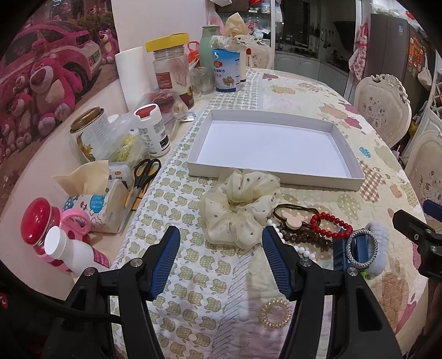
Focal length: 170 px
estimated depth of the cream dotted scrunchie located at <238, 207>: 0.22 metres.
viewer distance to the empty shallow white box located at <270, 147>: 0.34 metres.
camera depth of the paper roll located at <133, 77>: 0.34 metres.
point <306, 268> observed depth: 0.07 metres.
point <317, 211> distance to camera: 0.24 metres.
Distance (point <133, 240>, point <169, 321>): 0.13 metres.
